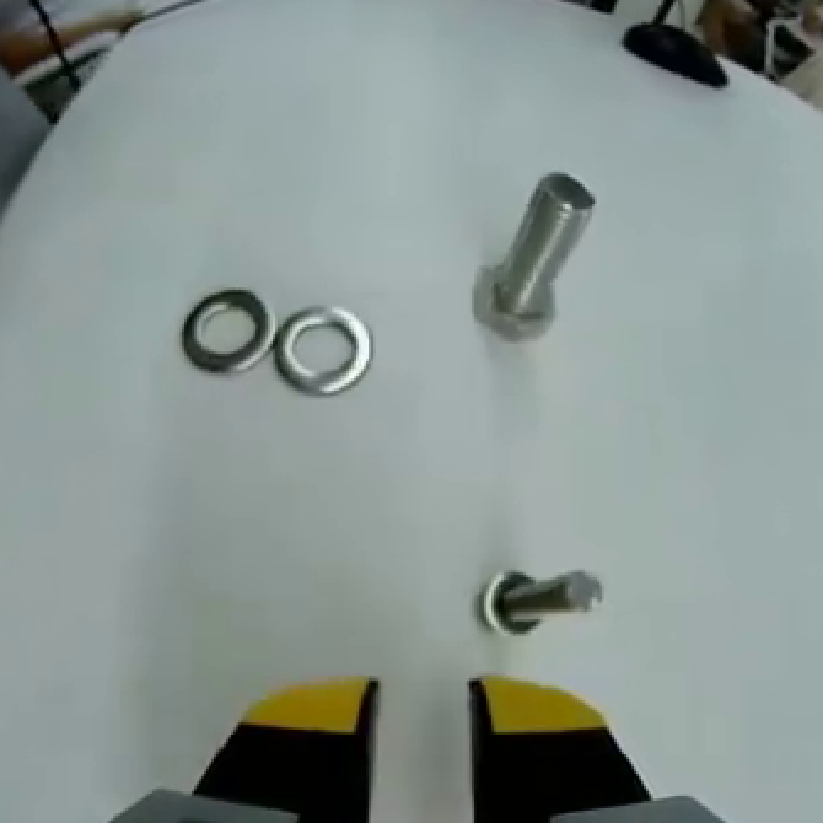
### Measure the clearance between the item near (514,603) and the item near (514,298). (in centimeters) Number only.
8.6

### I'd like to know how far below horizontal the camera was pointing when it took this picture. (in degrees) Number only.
65

